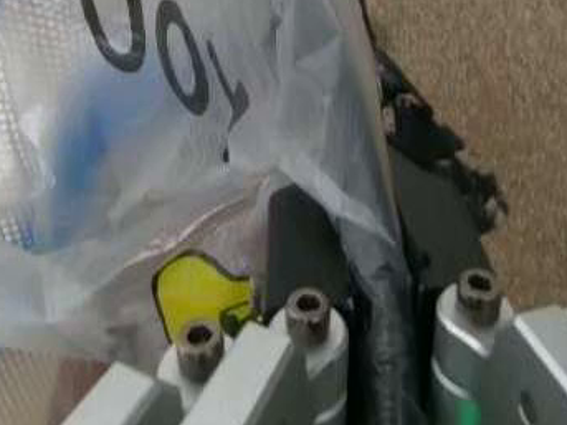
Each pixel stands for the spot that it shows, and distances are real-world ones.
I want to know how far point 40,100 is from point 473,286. Looks like 13.2cm.
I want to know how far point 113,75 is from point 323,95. Looks like 7.1cm.
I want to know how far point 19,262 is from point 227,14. Looks like 11.4cm.
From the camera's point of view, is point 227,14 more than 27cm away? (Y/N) N
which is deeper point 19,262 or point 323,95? That's point 19,262.
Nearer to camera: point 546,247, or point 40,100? Closer: point 40,100
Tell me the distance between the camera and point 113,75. Looks like 15.1cm.
